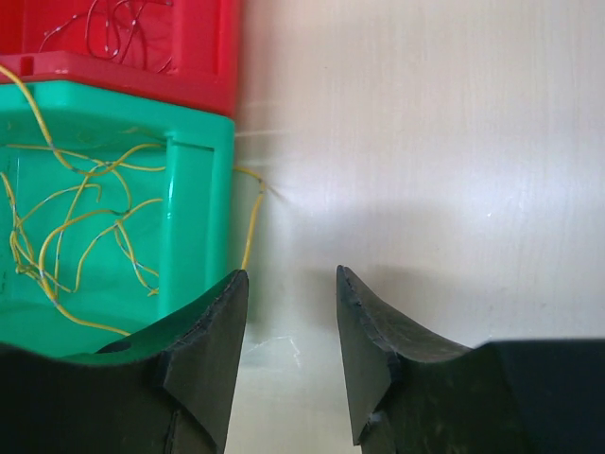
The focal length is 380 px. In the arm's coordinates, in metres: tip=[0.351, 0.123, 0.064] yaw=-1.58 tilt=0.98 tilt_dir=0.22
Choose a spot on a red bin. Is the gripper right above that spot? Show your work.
Red bin: pixel (87, 42)
Spot straight below the gripper: (318, 273)
Gap right in the image ≈ -0.135 m
Gap up in the image ≈ 0.136 m
Image right, in the arm's axes = (cos(yaw), sin(yaw)) = (cos(-1.58), sin(-1.58)) = (-0.009, -1.000)
Image up, in the arm's axes = (-sin(yaw), cos(yaw)) = (1.000, -0.009)
Move = gap right × image right + gap up × image up = -0.135 × (-0.009, -1.000) + 0.136 × (1.000, -0.009) = (0.137, 0.134) m
New position = tip + move = (0.351, 0.123) + (0.137, 0.134) = (0.488, 0.257) m
Distance to move = √(0.137² + 0.134²) = 0.192 m
Lined up (within 0.02 m)? 0.192 ≥ 0.02, so no
